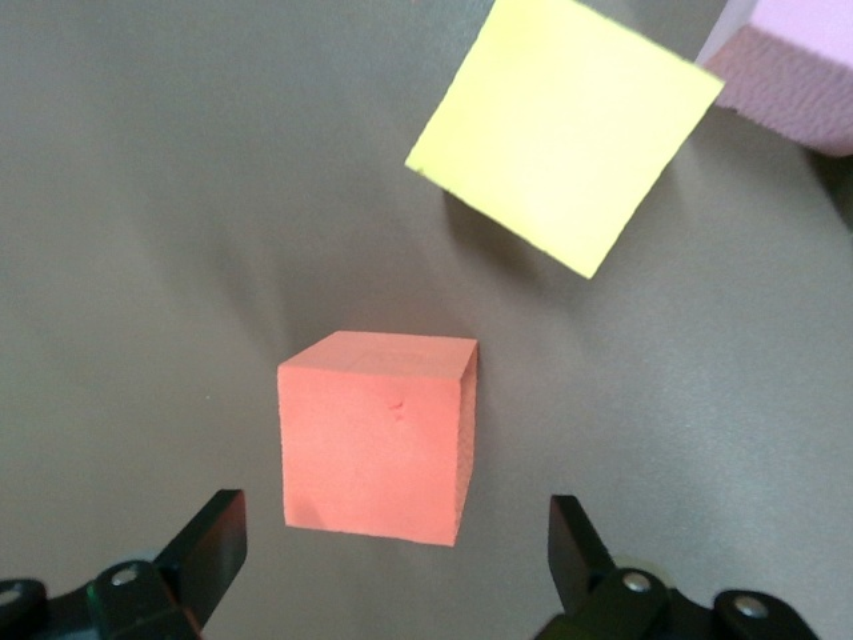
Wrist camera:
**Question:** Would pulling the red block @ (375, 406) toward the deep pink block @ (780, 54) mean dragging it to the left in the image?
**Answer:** no

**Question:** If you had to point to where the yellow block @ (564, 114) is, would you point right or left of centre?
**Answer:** right

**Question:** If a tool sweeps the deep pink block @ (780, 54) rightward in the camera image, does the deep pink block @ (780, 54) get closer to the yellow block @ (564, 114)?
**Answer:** no

